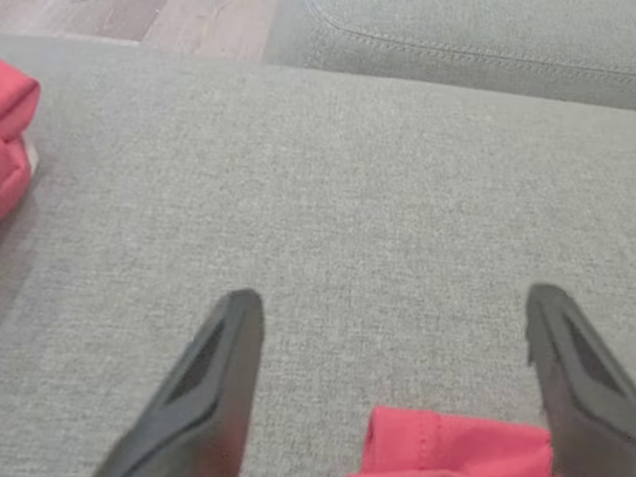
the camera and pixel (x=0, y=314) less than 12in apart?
yes
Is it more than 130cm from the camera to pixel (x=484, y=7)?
no
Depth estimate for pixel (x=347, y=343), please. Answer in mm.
216mm
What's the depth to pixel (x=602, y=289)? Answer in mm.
241mm
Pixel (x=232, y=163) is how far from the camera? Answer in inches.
11.5in
